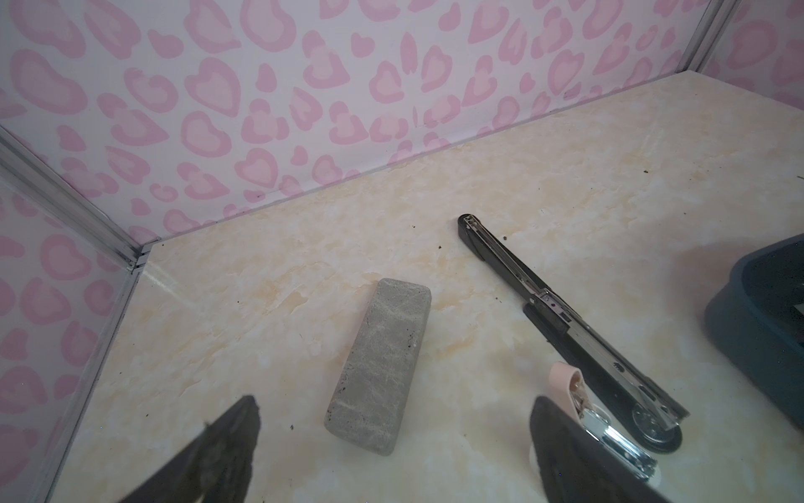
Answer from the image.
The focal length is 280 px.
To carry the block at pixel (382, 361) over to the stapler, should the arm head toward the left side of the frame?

No.

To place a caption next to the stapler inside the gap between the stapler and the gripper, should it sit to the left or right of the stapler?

Left.

